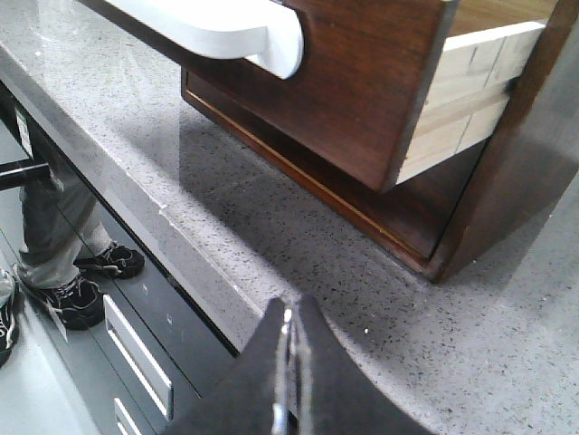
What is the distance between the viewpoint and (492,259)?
1.159 feet

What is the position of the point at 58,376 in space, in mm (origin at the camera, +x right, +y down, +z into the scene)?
(-576, 413, 1098)

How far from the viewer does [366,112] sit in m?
0.183

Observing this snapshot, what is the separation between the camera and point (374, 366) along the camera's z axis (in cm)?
25.3

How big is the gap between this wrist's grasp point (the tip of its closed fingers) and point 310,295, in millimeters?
174

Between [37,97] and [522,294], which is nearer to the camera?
[522,294]

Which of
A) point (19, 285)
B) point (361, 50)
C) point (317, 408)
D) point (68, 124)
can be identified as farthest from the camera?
point (19, 285)

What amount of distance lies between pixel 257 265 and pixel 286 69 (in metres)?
0.147

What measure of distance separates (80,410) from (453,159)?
42.95 inches

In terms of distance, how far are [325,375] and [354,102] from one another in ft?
0.436

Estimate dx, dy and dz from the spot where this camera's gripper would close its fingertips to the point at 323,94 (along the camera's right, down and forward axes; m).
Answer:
(0.013, -0.082, 0.079)

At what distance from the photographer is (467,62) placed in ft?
0.594

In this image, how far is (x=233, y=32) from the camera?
189 mm

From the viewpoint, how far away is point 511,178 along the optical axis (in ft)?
0.944

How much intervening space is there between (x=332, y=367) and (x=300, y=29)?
0.151m

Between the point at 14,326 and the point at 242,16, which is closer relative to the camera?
the point at 242,16

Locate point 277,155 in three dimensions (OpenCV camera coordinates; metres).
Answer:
(-0.014, -0.047, 0.398)

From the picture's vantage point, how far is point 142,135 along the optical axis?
417 millimetres

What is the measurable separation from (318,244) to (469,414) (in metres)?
0.146

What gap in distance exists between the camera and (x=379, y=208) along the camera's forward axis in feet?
1.084

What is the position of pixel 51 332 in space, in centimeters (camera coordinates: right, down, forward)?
(-63.8, 32.6, 117.9)

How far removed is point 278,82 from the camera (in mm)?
215

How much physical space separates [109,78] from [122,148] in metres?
0.159

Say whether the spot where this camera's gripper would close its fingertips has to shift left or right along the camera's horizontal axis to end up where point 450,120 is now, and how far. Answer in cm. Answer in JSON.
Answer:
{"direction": "right", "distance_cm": 7.0}

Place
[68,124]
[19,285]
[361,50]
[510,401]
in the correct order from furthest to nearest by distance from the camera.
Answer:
[19,285] > [68,124] > [510,401] > [361,50]

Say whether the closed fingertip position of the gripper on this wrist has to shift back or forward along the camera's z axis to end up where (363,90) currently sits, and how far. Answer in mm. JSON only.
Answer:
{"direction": "forward", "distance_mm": 63}

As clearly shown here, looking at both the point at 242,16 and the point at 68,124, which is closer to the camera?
the point at 242,16
